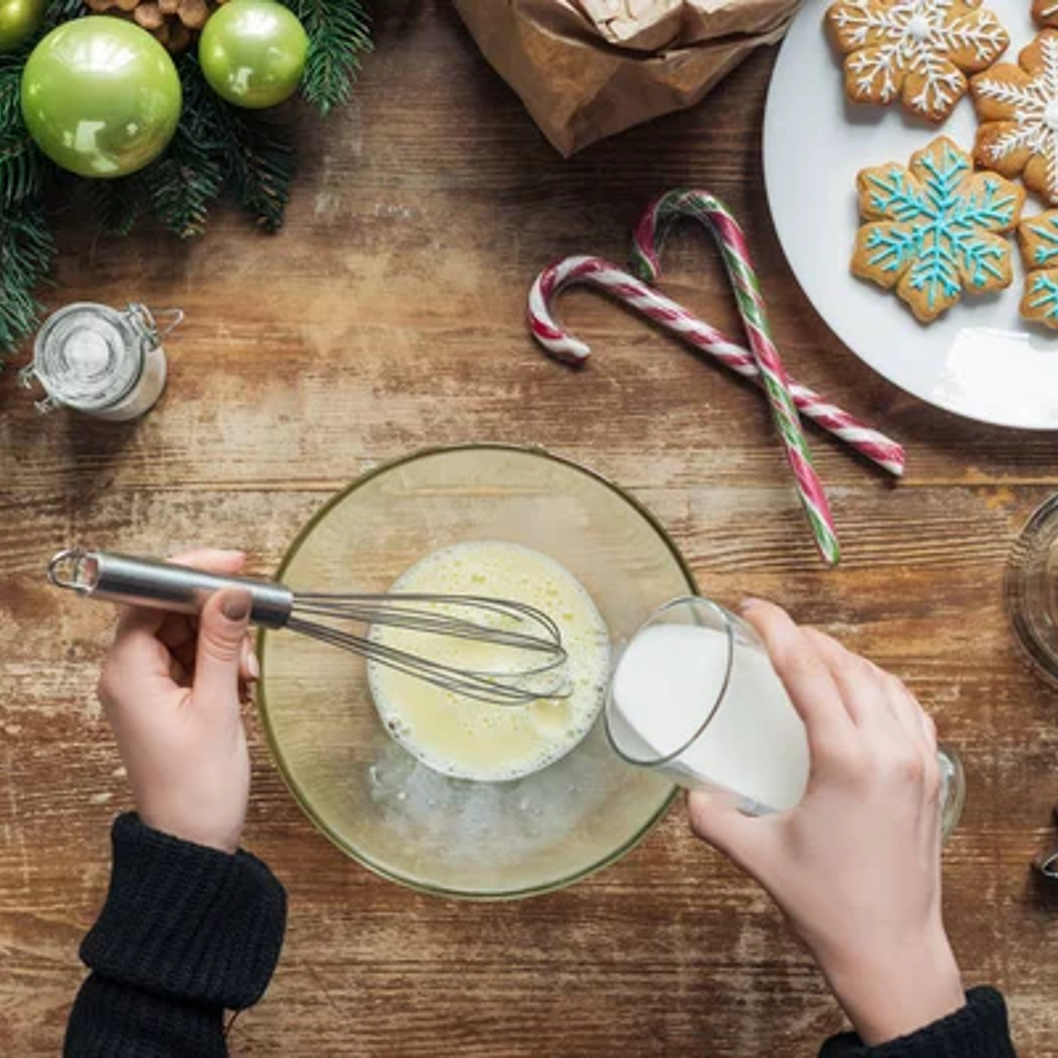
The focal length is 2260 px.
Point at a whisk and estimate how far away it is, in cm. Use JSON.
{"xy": [347, 609], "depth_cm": 103.6}
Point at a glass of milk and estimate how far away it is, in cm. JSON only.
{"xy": [720, 712], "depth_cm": 93.9}
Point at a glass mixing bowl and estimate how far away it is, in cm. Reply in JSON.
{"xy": [355, 736], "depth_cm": 105.0}
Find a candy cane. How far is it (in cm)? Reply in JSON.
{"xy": [696, 339], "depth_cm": 109.0}
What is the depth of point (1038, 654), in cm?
109.4
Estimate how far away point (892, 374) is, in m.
1.085
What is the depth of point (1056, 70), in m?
1.085
